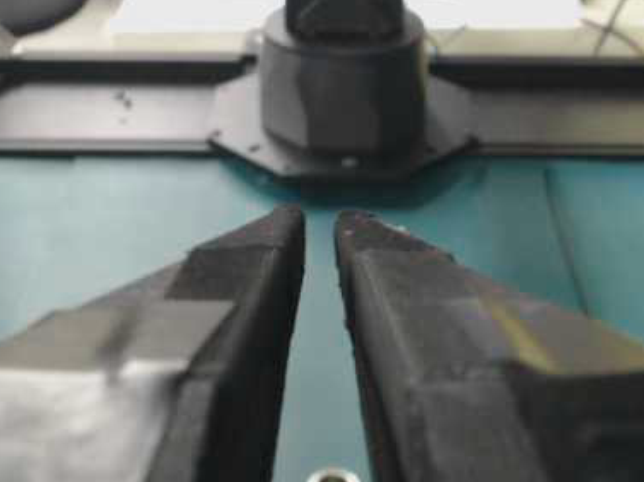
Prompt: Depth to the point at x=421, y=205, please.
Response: 71 centimetres

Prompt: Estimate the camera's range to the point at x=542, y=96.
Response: 85 centimetres

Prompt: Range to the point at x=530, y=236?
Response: 68 centimetres

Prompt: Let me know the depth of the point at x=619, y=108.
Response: 83 centimetres

